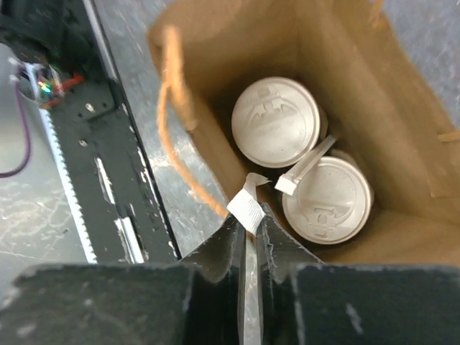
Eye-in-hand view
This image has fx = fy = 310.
TCP to the bag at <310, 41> along tool axis	18.2 centimetres
the bag lateral offset relative to the gripper	5.1 centimetres to the right
fingertips → the white lid at <274, 118>	17.1 centimetres
